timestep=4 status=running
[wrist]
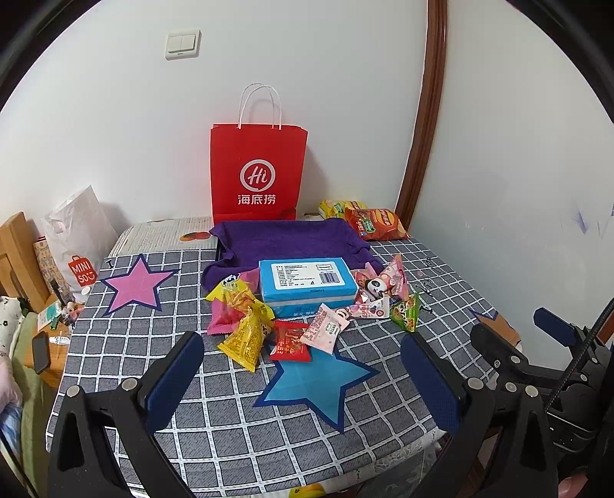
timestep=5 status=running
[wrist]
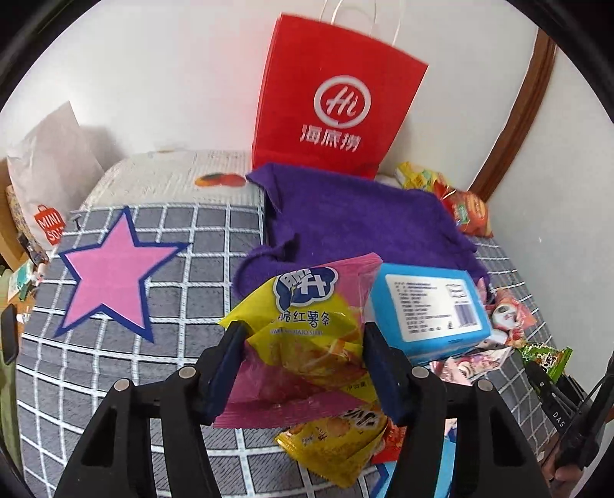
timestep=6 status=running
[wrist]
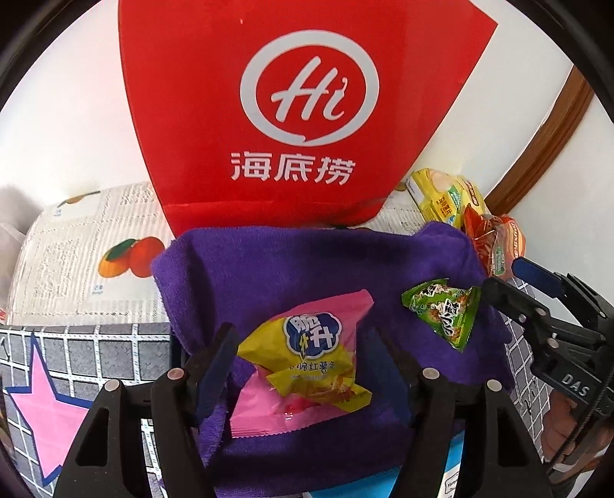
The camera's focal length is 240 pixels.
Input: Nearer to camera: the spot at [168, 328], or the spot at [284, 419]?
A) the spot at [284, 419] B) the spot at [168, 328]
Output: A
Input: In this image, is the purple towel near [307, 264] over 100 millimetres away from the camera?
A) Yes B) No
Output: A
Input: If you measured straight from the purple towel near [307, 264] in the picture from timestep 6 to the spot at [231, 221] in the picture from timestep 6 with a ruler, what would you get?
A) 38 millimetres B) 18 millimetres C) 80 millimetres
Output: C
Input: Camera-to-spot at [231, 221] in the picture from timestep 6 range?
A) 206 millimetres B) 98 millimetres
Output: A
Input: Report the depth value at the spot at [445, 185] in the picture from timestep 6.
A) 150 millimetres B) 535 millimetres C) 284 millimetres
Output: C
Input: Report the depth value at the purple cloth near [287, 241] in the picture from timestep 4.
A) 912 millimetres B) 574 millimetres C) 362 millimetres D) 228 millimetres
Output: B
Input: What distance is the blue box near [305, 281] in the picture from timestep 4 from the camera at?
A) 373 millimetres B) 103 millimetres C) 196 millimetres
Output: A
